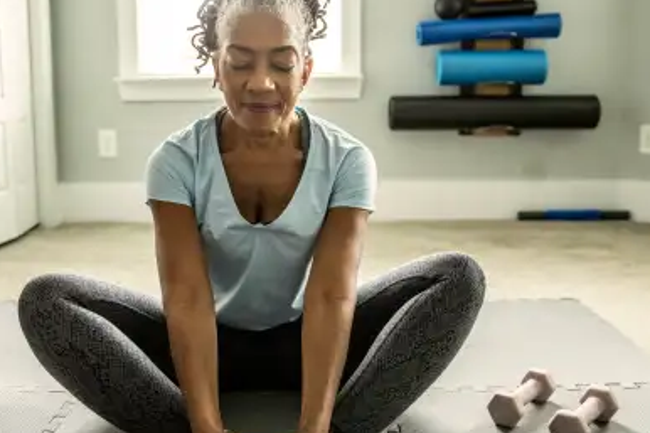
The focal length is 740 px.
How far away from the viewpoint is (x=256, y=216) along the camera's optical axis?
1133 mm

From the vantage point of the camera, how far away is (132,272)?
7.64 ft

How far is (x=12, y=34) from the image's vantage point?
2.85 meters

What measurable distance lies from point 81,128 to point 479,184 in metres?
1.79

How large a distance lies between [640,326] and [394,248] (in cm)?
103

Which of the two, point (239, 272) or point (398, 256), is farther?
point (398, 256)

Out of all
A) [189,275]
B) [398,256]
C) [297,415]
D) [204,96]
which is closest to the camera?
[189,275]

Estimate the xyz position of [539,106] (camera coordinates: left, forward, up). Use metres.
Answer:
(-0.89, 3.09, 0.45)

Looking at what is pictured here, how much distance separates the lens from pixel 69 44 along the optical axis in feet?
10.4

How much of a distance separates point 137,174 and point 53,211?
0.39 metres

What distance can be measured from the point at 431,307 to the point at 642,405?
1.78ft

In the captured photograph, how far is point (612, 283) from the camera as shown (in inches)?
87.6

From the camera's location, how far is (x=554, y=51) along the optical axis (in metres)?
3.25

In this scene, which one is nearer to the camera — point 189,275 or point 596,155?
point 189,275

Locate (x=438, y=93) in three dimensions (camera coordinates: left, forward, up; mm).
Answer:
(-499, 3263, 542)

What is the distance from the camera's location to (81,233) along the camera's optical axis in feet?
9.83

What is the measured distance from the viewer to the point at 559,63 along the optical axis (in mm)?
3257

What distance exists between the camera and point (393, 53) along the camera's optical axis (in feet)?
10.6

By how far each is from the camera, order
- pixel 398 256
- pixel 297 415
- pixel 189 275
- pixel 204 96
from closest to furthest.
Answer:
pixel 189 275 < pixel 297 415 < pixel 398 256 < pixel 204 96

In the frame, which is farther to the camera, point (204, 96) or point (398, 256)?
point (204, 96)

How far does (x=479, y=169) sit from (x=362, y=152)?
7.51 feet

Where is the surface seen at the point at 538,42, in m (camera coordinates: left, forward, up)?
(-0.93, 3.24, 0.76)

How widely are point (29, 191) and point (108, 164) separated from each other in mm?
367
